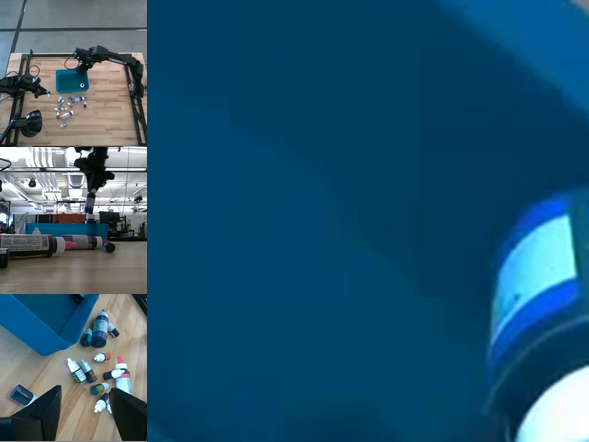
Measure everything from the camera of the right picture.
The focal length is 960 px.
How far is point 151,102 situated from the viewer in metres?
0.323

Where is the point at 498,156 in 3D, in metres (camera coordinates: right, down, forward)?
(0.041, -0.020, 0.304)

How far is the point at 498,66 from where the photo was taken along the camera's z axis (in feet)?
1.001

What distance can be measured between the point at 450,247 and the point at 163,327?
3.70 inches

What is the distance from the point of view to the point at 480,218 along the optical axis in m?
0.305

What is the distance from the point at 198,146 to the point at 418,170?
2.70 inches

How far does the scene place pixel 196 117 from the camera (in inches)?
12.63

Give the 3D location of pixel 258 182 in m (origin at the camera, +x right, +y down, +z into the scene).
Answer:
(-0.032, -0.011, 0.317)

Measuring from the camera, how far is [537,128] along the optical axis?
0.992 ft

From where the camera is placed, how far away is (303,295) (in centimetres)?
31.3

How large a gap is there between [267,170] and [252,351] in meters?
0.057

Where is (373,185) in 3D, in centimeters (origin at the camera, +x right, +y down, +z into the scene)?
(0.3, -1.1, 31.1)

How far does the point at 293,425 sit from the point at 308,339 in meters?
0.028

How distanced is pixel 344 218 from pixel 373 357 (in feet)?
0.147

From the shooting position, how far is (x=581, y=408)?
9.6 centimetres

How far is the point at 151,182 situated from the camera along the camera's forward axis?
322 millimetres

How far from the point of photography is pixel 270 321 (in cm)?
31.5
